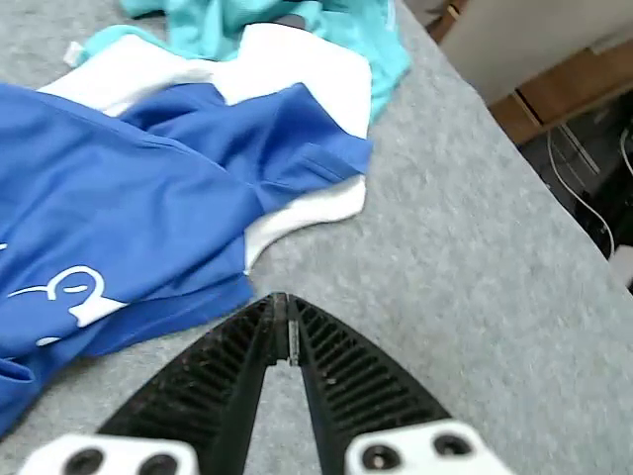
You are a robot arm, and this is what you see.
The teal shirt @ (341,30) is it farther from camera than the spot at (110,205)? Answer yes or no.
Yes
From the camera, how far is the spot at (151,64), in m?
0.321 meters
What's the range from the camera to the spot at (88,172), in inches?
11.2 inches
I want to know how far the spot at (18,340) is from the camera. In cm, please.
24.8 centimeters
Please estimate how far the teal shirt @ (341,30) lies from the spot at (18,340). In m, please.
0.333 meters
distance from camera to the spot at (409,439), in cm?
7.5 centimeters
